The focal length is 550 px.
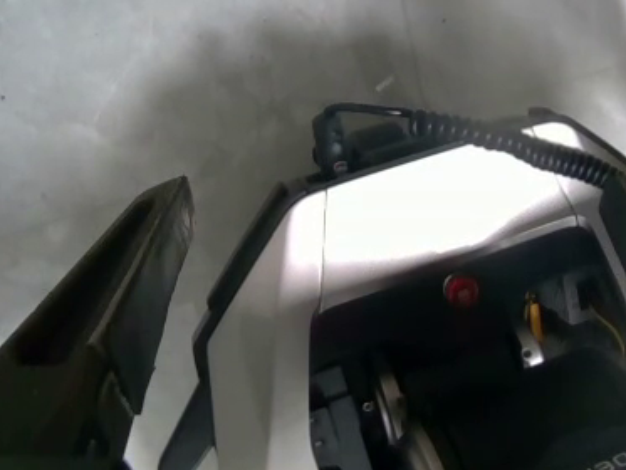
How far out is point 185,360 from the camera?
0.678 m

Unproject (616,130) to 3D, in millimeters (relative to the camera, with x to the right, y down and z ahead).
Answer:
(398, -138, 685)

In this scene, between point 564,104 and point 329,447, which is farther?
point 564,104

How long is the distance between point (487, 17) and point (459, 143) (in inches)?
11.74

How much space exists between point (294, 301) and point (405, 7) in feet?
1.226

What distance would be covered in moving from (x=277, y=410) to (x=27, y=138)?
1.213 ft

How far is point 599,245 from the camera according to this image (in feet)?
1.492

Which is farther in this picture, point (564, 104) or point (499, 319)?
point (564, 104)

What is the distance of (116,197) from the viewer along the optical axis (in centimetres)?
60.6

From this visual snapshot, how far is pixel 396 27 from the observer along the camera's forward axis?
606mm

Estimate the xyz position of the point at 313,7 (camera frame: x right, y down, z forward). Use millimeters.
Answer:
(0, -245, 586)

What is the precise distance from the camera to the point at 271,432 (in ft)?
1.530

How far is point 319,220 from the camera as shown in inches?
16.00

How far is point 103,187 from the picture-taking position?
599 millimetres

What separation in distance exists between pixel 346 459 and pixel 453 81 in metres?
0.429

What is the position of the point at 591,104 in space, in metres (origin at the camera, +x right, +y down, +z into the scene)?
(0.357, -0.167, 0.672)

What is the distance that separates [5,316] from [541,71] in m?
0.681

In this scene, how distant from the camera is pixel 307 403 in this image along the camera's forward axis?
1.507ft

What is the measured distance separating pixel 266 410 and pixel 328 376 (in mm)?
57

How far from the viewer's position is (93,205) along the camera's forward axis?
602mm
